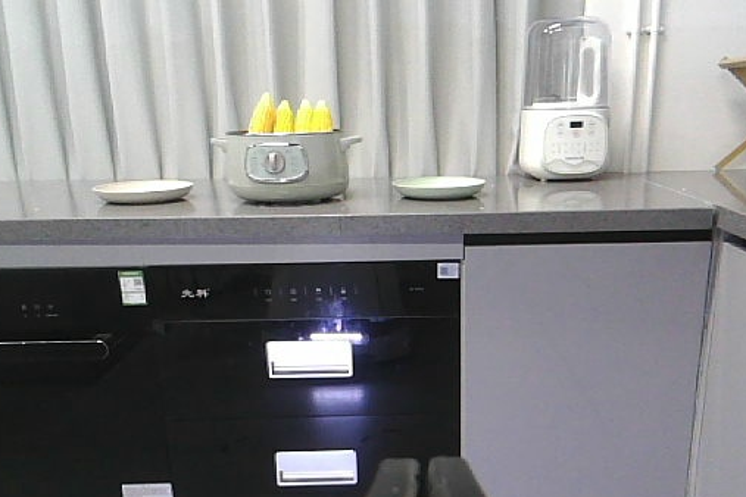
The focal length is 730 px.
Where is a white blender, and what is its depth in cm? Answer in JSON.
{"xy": [564, 116], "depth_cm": 168.1}
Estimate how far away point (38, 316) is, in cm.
138.5
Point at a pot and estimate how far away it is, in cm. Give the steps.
Position in the image: (280, 168)
Opposite edges: (225, 166), (346, 166)
Size in the image = 346 − 225 = 121 px
Real size ≈ 23.6 cm
Depth = focal length × real size ÷ size in the image = 730 × 23.6 ÷ 121 = 142.4 cm
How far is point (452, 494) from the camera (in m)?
0.102
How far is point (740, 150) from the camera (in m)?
1.866
